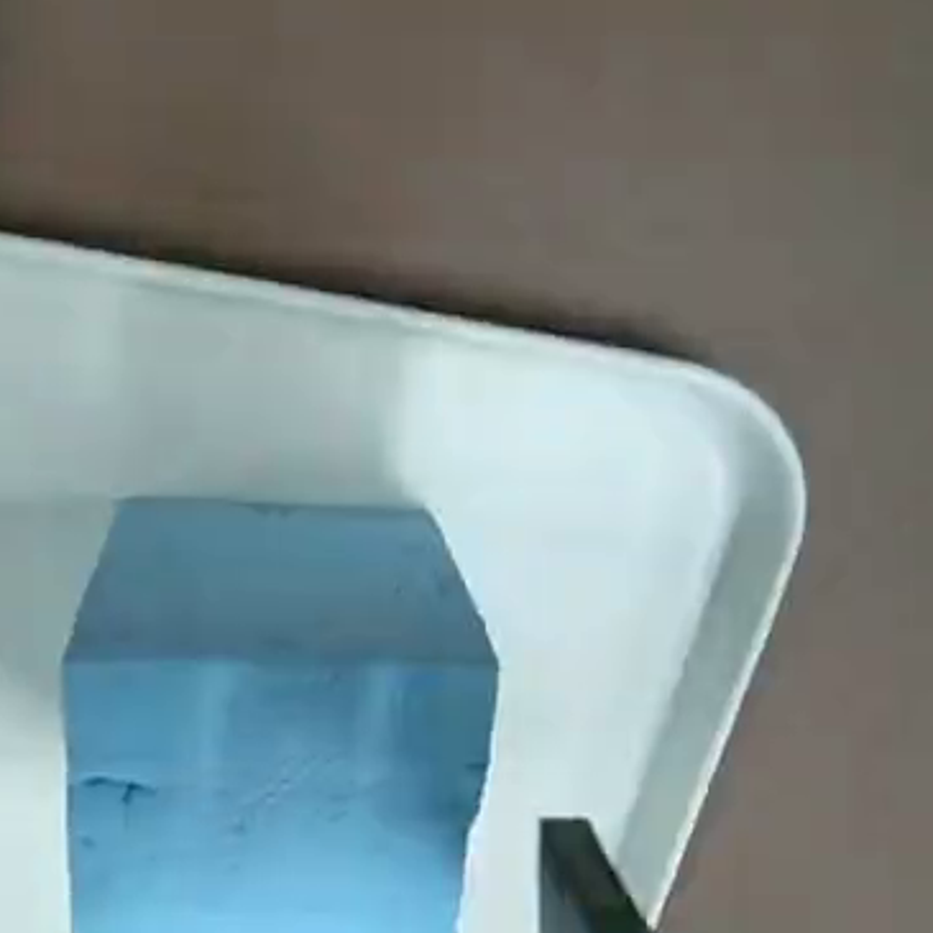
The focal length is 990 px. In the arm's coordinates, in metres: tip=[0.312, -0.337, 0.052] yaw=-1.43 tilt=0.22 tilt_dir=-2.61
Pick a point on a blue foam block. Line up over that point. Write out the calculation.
Blue foam block: at (277, 729)
Spot straight below the gripper: (267, 810)
Gap right in the image ≈ 0.002 m
Gap up in the image ≈ 0.015 m
Image right, in the arm's axes = (cos(yaw), sin(yaw)) = (cos(-1.43), sin(-1.43)) = (0.140, -0.990)
Image up, in the arm's axes = (-sin(yaw), cos(yaw)) = (0.990, 0.140)
Move = gap right * image right + gap up * image up = 0.002 * (0.140, -0.990) + 0.015 * (0.990, 0.140) = (0.015, 0.000) m
Target = tip + move = (0.312, -0.337) + (0.015, 0.000) = (0.327, -0.337) m
Distance to move = sqrt(0.015^2 + 0.000^2) = 0.015 m
Lined up already (within 0.02 m)? 0.015 < 0.02, so yes
